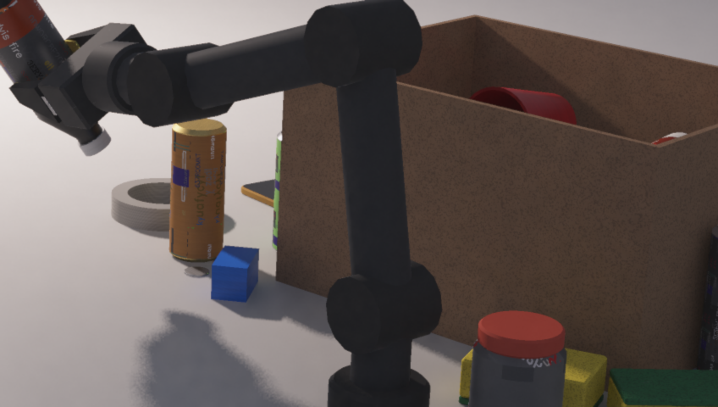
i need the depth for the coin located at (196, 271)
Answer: Roughly 6.2ft from the viewpoint.
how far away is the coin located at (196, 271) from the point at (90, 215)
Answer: Looks like 0.7ft.
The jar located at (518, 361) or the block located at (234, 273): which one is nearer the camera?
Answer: It's the jar.
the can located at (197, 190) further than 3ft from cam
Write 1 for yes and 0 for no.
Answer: 1
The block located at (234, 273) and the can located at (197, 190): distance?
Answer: It's about 0.4ft.
